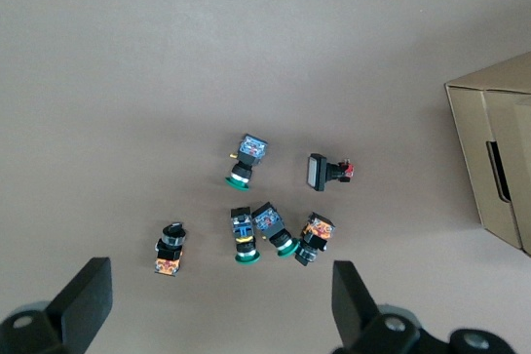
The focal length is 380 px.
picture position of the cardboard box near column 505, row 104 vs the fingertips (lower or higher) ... higher
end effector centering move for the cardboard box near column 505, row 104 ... right 12.3in, then up 2.3in
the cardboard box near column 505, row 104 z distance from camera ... 17.3in
